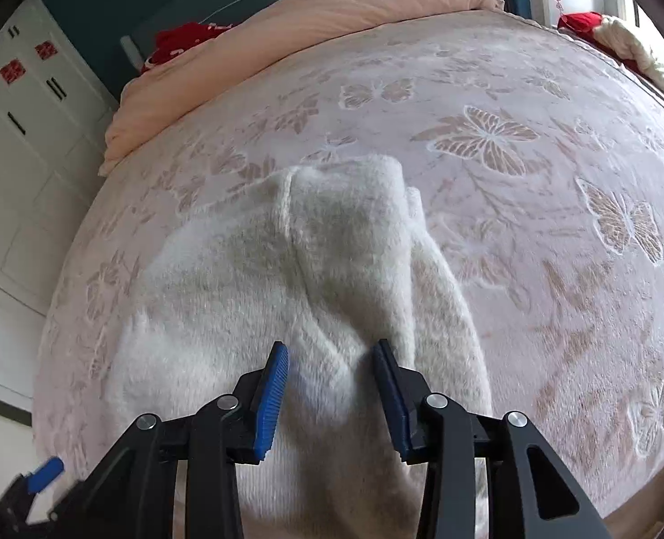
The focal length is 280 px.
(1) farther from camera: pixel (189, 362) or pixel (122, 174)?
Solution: Pixel (122, 174).
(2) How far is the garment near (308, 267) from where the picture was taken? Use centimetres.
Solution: That's 14.7 centimeters.
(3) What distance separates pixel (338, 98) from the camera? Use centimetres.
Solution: 38.1 centimeters from the camera.
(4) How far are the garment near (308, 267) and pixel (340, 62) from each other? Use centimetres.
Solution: Estimated: 59.1 centimeters.
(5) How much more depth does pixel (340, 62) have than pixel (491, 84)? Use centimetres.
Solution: 20.4 centimeters.
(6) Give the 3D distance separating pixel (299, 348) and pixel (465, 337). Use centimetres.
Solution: Approximately 8.2 centimeters.
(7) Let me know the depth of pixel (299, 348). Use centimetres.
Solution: It's about 13.0 centimeters away.
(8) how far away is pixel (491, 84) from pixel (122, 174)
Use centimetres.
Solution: 98.9 centimeters or so.
